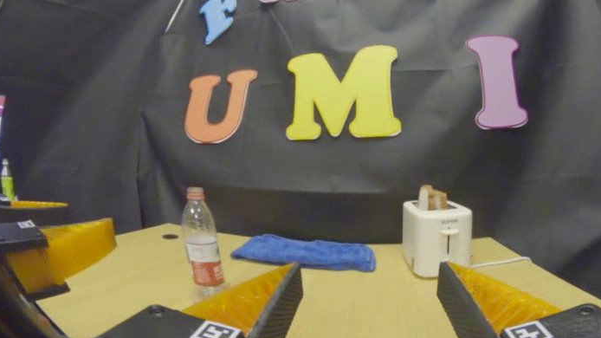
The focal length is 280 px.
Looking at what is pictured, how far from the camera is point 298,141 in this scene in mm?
850

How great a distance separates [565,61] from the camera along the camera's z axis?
45.0 cm

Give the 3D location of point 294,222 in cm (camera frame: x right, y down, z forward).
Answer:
(-2.5, 18.9, 85.4)

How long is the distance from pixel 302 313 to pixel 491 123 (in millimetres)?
672

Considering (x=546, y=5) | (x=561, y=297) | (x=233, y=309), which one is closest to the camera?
(x=233, y=309)

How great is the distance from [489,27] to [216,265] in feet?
3.170

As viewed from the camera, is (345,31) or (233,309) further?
(345,31)

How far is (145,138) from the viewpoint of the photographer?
107.2 centimetres

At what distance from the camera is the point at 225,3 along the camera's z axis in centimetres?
105.7

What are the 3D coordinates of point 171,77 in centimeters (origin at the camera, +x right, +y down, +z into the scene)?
(-61.2, -43.3, 108.4)

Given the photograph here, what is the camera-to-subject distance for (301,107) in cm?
85.1

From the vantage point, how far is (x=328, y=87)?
2.681ft

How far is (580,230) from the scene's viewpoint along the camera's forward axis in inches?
17.47

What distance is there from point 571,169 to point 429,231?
0.485m

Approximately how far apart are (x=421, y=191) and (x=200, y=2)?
56.82 inches

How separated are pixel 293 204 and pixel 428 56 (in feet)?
2.128

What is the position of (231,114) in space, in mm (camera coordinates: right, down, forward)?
(-255, -212, 957)

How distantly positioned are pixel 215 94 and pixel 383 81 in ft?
2.066

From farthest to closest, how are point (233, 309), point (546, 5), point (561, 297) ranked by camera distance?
1. point (546, 5)
2. point (561, 297)
3. point (233, 309)

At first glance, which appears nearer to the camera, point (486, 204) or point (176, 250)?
point (486, 204)

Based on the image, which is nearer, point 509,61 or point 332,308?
point 332,308

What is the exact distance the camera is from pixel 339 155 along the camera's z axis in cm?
79.8

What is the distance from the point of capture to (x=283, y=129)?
0.873m
